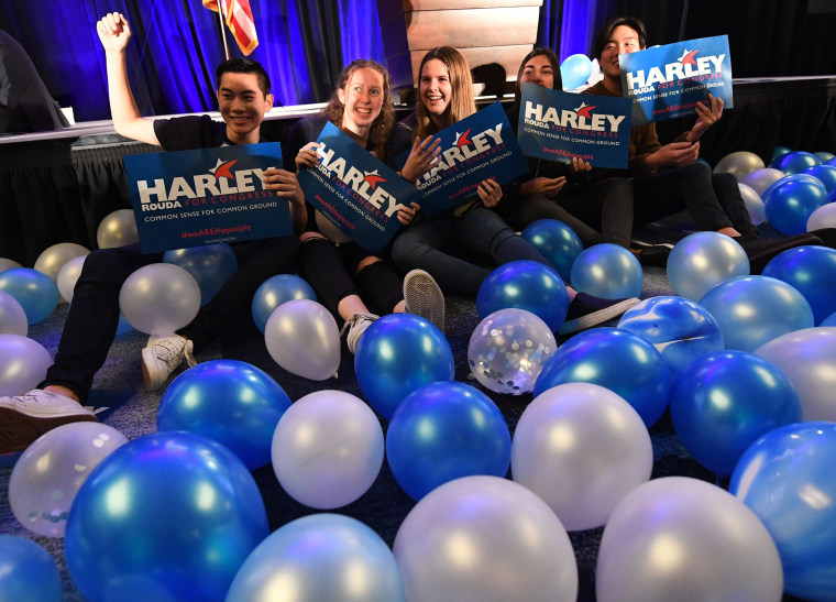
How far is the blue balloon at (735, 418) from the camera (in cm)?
91.2
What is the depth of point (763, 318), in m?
1.25
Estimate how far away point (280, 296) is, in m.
1.61
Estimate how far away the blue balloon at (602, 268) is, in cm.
167.8
